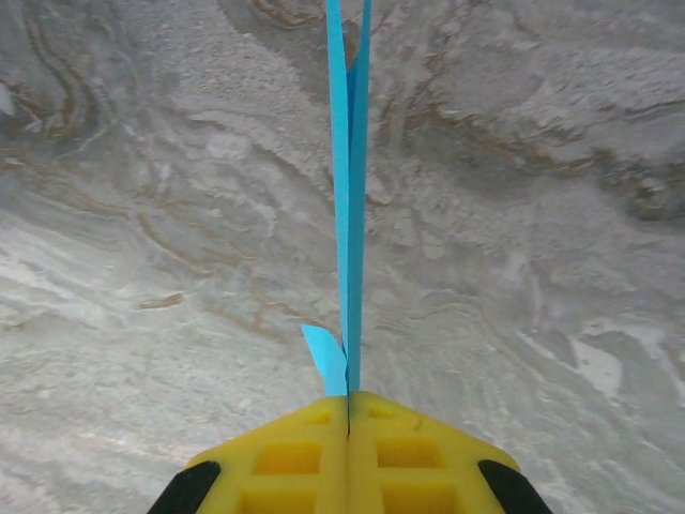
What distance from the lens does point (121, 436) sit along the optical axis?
220 millimetres

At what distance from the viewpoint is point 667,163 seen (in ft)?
0.759

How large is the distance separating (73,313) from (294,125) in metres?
0.158

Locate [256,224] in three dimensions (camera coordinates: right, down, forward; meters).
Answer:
(-0.048, -0.018, 0.228)

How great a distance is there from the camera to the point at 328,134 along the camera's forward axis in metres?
0.233

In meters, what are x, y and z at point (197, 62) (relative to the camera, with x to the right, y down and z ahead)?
(-0.083, -0.110, 0.234)

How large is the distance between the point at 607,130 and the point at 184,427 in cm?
28.4

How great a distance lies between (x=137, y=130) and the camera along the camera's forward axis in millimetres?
231

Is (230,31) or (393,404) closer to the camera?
(393,404)

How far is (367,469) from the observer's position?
6.2 cm

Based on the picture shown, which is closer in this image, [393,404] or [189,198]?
[393,404]

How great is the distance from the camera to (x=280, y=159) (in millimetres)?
231

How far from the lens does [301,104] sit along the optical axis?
0.763ft

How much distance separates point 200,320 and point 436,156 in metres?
0.157

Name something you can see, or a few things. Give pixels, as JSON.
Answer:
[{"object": "slim folded cyan-blue paper plane", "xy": [349, 161]}]

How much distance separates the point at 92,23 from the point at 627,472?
38.5 cm

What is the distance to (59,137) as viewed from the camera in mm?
231
